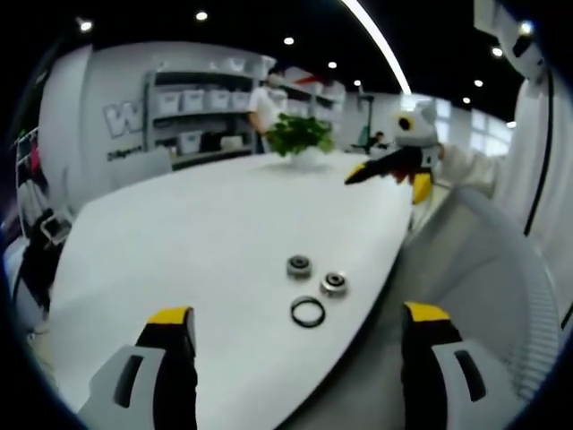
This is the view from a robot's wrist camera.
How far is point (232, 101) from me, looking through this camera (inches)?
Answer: 77.8 in
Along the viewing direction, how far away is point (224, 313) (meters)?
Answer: 0.219 m
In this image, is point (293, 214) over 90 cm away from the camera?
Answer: No
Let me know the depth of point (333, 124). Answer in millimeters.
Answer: 4119 mm
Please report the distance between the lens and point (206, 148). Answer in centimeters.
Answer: 220.1 cm
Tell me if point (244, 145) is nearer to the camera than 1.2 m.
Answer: No
